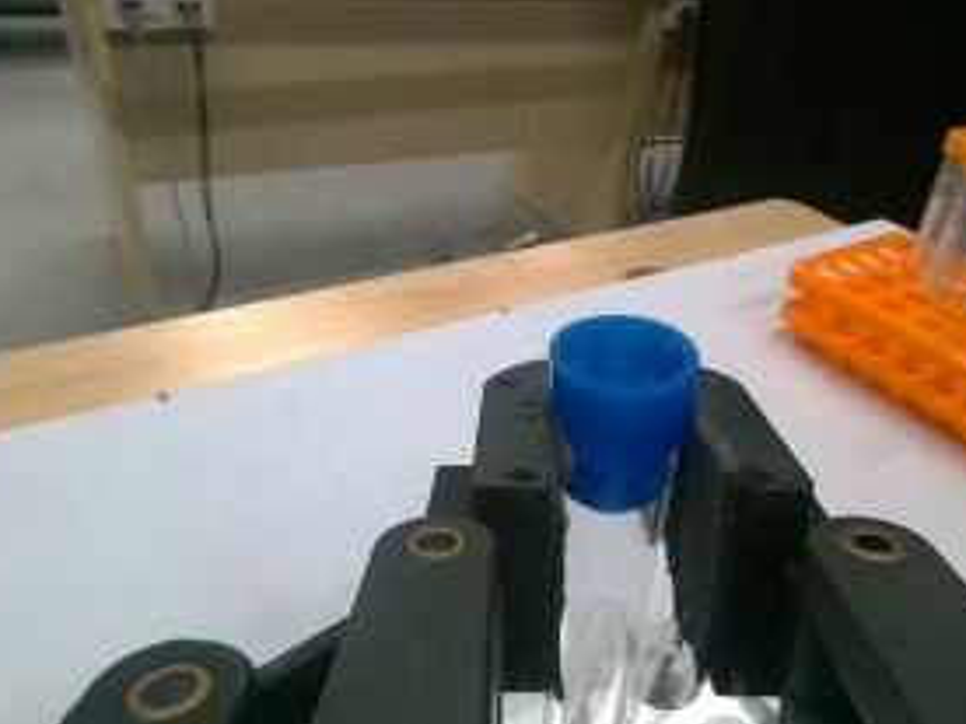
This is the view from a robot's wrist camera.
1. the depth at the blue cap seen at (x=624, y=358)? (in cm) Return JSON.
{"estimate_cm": 11.1}
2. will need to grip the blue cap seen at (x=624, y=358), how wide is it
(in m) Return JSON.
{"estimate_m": 0.017}
